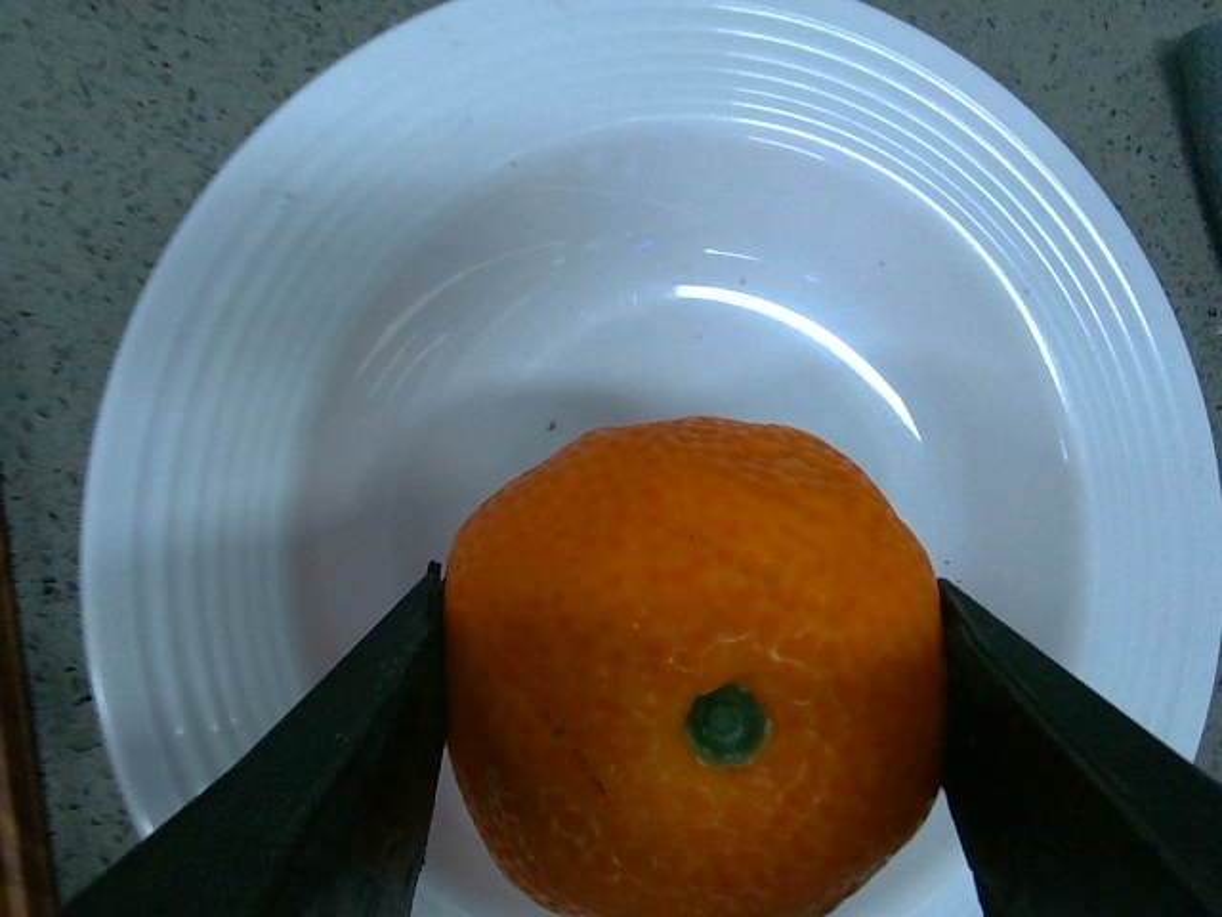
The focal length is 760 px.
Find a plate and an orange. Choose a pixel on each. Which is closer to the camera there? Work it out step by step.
Plate: at (289, 383), depth ≈ 12.9 cm
Orange: at (697, 669), depth ≈ 7.8 cm
Compare the depths: 7.8 < 12.9
Answer: orange
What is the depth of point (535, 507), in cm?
9.1
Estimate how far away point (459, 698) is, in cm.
8.9
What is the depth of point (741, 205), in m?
0.16
